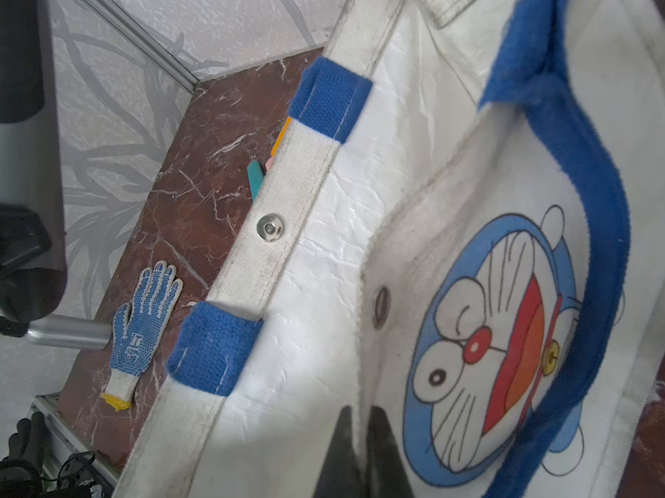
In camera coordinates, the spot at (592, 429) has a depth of 21.0 cm.
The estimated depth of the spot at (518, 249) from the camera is 11.8 cm.
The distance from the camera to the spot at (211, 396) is 16.2 cm.
